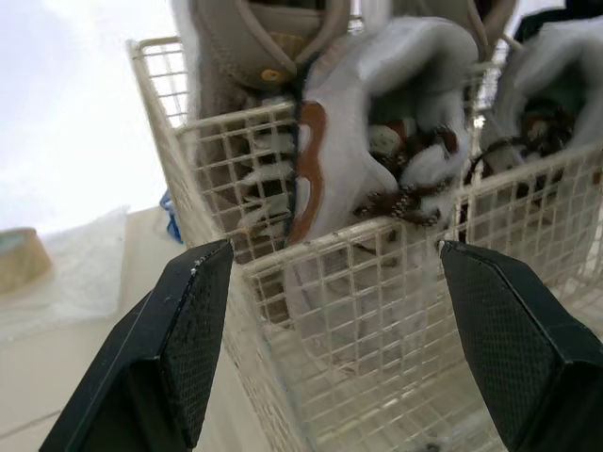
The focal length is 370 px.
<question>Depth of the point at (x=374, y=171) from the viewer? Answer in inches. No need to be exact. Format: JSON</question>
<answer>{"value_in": 5}</answer>
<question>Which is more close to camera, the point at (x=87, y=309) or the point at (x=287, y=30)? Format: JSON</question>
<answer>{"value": "point at (x=287, y=30)"}</answer>
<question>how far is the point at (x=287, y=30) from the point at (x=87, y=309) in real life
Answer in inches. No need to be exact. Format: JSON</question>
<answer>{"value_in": 13}</answer>
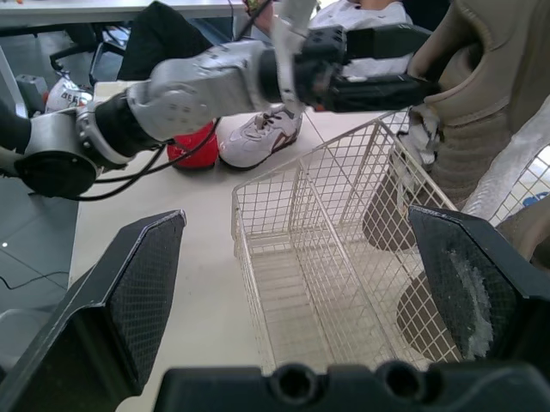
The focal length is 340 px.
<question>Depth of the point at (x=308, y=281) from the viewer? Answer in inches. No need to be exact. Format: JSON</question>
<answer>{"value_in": 16}</answer>
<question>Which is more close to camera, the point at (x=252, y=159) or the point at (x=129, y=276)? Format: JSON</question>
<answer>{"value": "point at (x=129, y=276)"}</answer>
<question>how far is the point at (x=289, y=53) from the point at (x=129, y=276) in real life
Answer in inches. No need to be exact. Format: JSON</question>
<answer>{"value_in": 9}</answer>
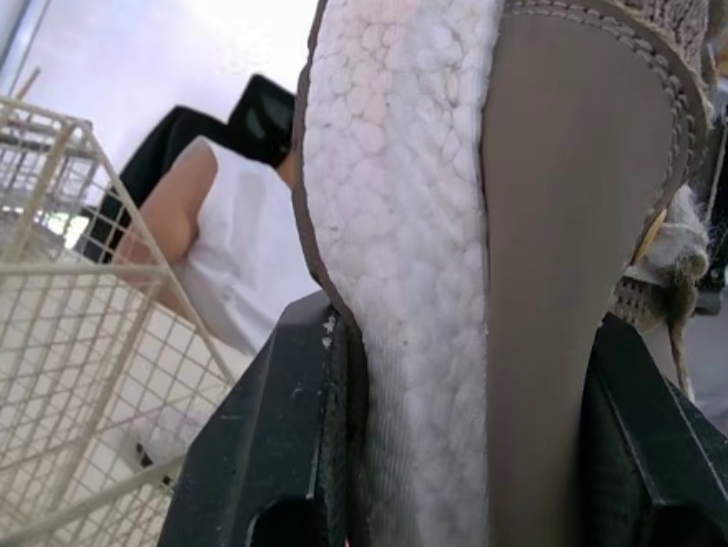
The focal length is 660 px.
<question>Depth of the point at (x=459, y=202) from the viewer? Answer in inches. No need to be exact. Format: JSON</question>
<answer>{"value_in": 3}</answer>
